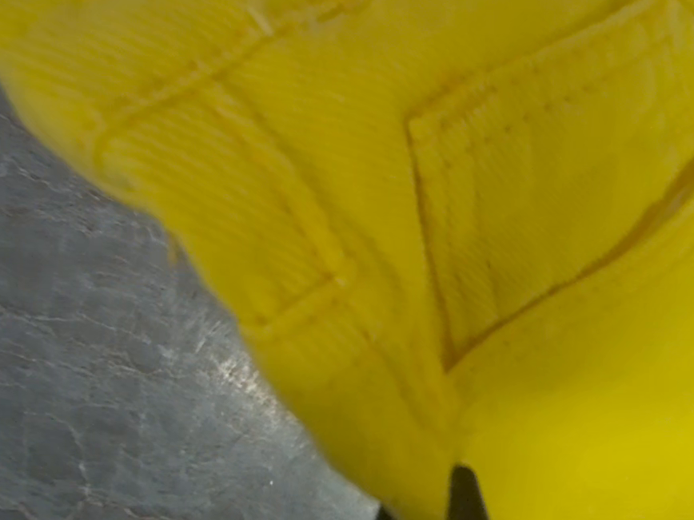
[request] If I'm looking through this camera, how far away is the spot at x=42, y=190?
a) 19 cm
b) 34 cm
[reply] a
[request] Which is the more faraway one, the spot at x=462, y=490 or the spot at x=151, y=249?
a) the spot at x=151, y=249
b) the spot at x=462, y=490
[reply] a
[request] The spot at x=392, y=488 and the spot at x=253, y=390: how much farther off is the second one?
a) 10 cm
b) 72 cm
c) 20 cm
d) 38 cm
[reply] a
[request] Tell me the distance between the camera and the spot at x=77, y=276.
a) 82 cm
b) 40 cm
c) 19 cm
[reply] c
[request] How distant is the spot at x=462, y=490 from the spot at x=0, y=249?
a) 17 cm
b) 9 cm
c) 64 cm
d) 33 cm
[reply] a
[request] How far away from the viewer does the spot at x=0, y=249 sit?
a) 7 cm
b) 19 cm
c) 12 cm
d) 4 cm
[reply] b
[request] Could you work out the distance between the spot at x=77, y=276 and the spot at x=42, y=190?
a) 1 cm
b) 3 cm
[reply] b
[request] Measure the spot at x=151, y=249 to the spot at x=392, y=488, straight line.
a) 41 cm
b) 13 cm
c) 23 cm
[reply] b
